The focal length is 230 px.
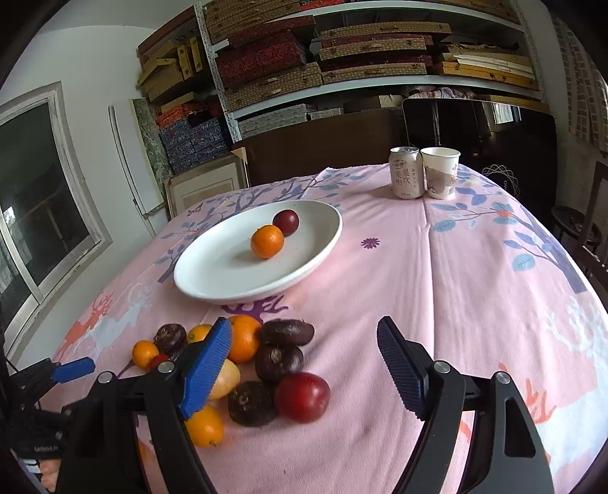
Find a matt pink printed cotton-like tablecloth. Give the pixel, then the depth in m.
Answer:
[436, 266], 0.237 m

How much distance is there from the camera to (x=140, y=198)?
1212mm

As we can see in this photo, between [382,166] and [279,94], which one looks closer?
[382,166]

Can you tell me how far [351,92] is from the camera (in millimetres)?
1053

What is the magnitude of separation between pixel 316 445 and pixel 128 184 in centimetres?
161.2

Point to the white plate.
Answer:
(213, 281)

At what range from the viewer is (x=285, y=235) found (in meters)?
0.356

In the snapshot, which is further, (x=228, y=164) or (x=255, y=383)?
(x=228, y=164)

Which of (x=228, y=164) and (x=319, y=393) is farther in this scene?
(x=228, y=164)

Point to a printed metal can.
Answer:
[406,173]

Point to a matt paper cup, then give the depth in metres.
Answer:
(439, 173), 0.330 metres

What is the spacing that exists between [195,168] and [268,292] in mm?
1341

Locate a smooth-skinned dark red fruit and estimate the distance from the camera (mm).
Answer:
(285,222), 343 mm

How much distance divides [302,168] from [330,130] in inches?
9.91

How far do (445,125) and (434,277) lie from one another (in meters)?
0.990

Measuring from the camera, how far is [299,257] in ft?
1.019

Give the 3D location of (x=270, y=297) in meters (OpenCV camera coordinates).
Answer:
(-0.041, 0.044, 0.270)

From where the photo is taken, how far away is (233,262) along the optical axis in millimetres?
345

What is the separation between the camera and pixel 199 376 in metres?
0.074

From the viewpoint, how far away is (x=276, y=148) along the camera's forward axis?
3.766 feet

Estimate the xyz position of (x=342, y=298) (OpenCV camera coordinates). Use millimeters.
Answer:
(38, 41, 242)

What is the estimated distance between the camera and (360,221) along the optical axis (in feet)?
1.189
